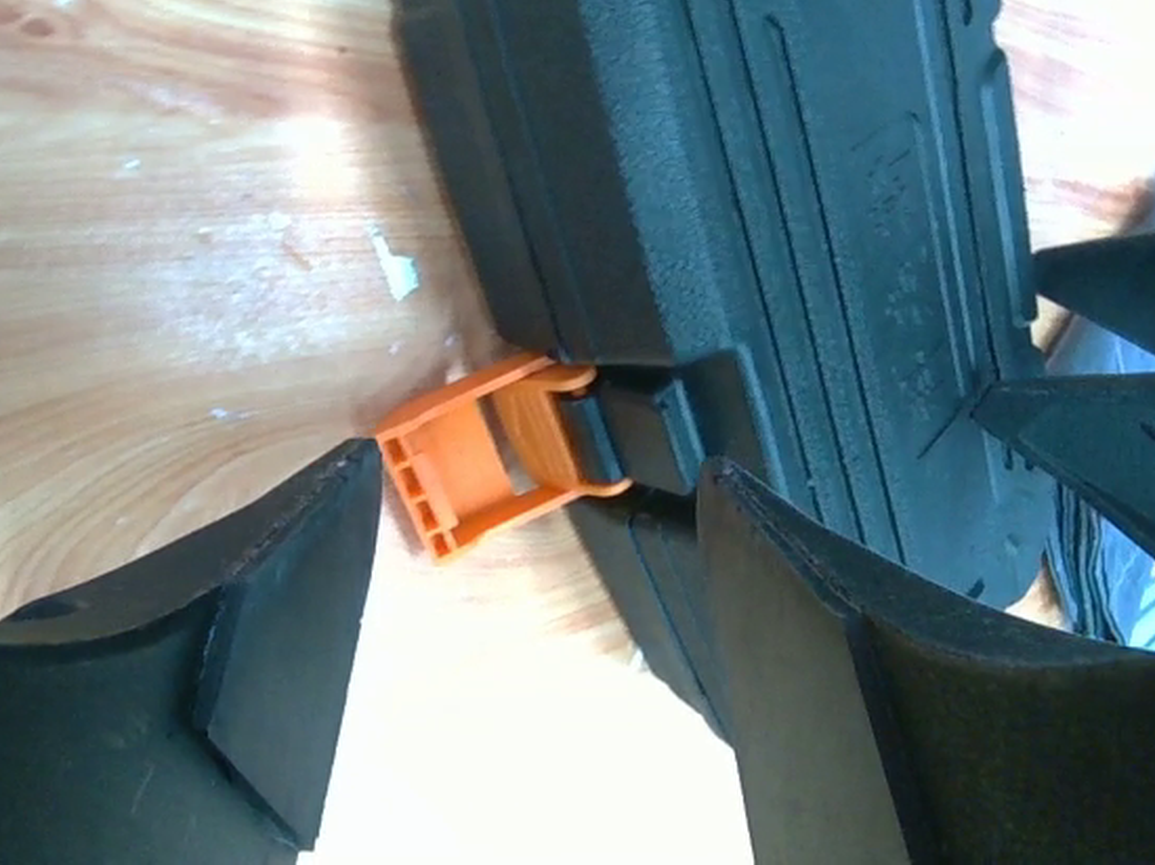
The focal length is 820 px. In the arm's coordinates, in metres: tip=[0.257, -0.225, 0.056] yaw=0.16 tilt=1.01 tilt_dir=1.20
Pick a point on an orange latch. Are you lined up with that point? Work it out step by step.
Orange latch: at (439, 454)
Spot straight below the gripper: (426, 442)
Gap right in the picture ≈ 0.004 m
Gap up in the picture ≈ -0.004 m
Picture right, in the arm's axes = (cos(yaw), sin(yaw)) = (cos(0.16), sin(0.16)) = (0.987, 0.159)
Picture up, in the arm's axes = (-sin(yaw), cos(yaw)) = (-0.159, 0.987)
Move = gap right × picture right + gap up × picture up = 0.004 × (0.987, 0.159) + (-0.004) × (-0.159, 0.987) = (0.005, -0.003) m
Goal = tip + move = (0.257, -0.225) + (0.005, -0.003) = (0.262, -0.228) m
Distance to move = √(0.005² + (-0.003)²) = 0.006 m
Lined up (within 0.02 m)? 0.006 < 0.02, so yes
